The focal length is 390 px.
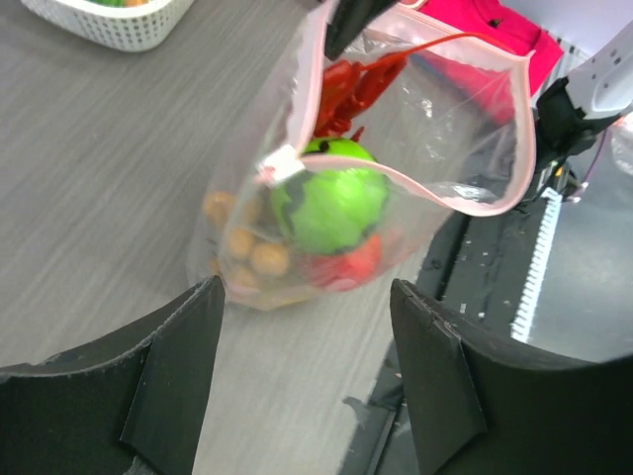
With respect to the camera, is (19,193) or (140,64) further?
(140,64)

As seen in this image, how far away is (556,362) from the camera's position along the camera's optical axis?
6.9 cm

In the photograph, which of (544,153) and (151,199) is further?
(544,153)

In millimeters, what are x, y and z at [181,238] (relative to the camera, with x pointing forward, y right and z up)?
(452, -158, 1)

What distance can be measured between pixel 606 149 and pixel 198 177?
672 millimetres

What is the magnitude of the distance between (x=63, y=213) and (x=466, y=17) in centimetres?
65.9

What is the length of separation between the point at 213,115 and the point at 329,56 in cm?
35.2

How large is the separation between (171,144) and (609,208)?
671 millimetres

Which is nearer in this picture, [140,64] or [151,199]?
[151,199]

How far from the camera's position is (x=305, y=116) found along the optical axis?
0.507 ft

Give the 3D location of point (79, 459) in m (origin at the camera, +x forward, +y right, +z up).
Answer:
(0.060, -0.037, -0.035)

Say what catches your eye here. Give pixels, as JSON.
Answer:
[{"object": "bag", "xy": [445, 119]}]

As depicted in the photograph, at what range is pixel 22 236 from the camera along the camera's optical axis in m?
0.414

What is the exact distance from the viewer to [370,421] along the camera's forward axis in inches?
17.16

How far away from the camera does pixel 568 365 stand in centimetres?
6.6

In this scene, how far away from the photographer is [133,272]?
427mm

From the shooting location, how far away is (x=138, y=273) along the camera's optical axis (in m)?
0.428

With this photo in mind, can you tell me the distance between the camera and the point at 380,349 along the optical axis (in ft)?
1.515
